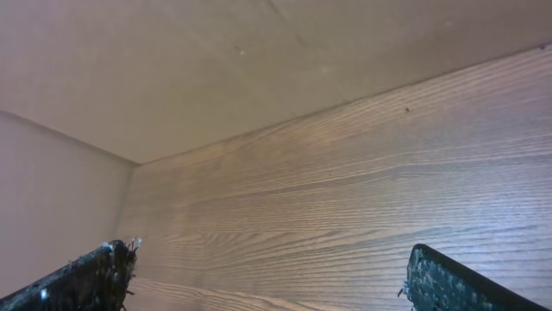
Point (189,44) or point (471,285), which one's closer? Point (471,285).
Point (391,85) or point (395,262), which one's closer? Point (395,262).
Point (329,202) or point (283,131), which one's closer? Point (329,202).
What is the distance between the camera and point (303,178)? 0.581 m.
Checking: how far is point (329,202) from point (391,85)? 0.246 m.
